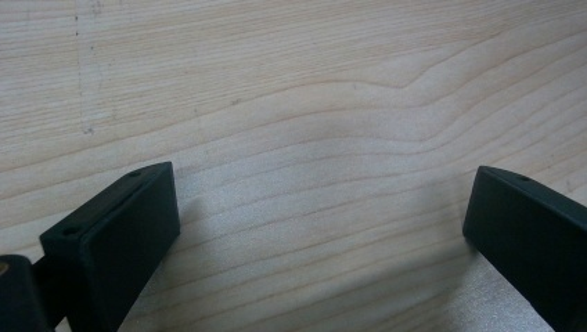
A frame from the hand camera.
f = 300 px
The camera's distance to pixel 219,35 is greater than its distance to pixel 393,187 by 3.0 cm.
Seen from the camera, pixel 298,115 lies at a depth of 11.8 cm.
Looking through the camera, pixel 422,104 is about 12.0 cm away.
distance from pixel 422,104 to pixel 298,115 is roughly 5.0 cm
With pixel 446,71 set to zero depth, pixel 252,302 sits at -3.7 cm.
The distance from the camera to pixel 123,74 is 12.6 cm.
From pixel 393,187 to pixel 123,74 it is 11.8 cm.
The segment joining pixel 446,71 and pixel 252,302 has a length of 11.8 cm.
